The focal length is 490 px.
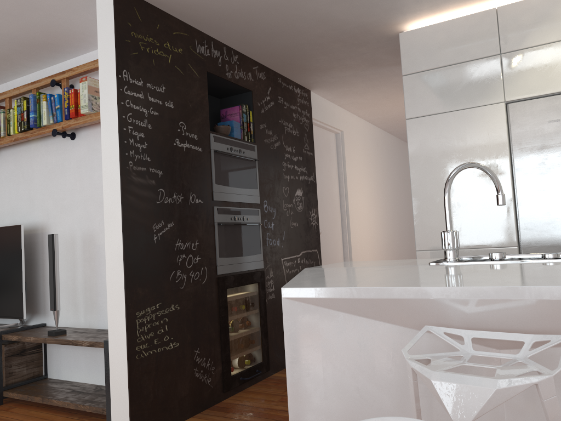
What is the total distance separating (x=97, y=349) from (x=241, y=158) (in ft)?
5.65

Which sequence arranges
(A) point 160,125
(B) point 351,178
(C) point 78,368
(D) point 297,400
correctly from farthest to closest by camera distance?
1. (B) point 351,178
2. (C) point 78,368
3. (A) point 160,125
4. (D) point 297,400

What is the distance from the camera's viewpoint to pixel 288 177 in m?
4.28

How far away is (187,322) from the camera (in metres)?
2.98

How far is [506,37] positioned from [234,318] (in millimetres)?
2569

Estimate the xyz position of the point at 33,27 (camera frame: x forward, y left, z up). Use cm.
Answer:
(315, 160, 119)

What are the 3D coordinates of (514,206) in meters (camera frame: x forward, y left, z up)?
(3.05, -1.47, 0.03)

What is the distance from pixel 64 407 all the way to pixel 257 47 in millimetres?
2829

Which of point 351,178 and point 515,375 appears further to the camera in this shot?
point 351,178

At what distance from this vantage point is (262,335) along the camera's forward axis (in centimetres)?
367

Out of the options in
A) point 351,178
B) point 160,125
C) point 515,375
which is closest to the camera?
point 515,375

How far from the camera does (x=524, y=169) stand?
302 centimetres

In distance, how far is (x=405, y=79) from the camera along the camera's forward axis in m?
3.39

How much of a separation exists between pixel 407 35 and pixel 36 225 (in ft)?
10.3

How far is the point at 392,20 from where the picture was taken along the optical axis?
336cm

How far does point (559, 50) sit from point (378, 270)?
2.07m

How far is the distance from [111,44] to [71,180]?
1349 millimetres

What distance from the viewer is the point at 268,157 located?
4.00 m

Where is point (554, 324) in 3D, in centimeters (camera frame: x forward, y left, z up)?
(129, -73, -30)

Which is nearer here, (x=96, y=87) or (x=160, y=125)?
(x=160, y=125)

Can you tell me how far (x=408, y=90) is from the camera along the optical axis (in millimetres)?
3381

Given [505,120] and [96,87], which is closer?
[505,120]

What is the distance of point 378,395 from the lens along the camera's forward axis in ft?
4.99
